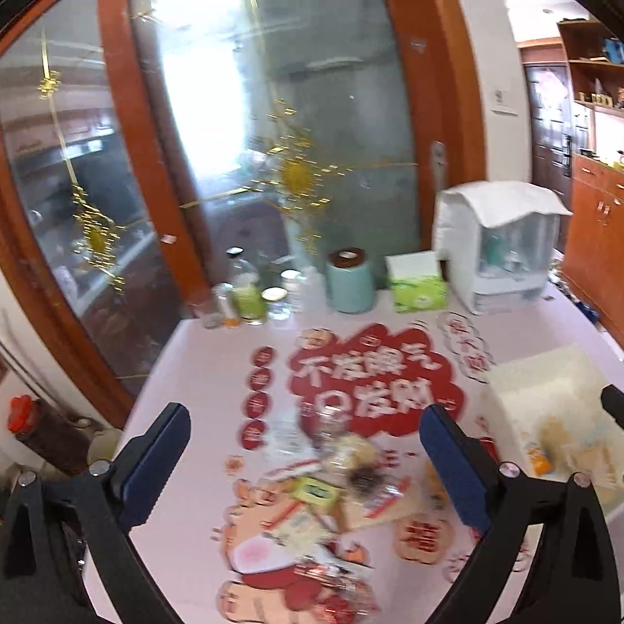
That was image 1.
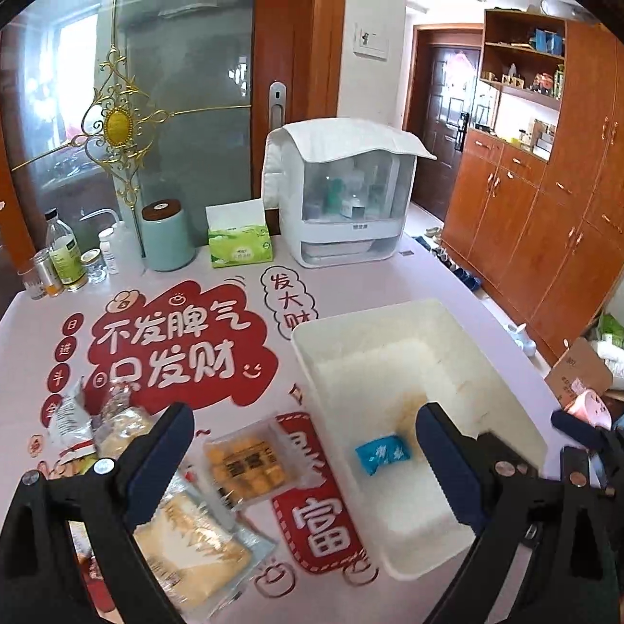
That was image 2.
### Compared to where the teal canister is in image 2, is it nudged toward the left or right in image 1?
right

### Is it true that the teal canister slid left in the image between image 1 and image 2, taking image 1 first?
yes

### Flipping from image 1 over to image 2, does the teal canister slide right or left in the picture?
left

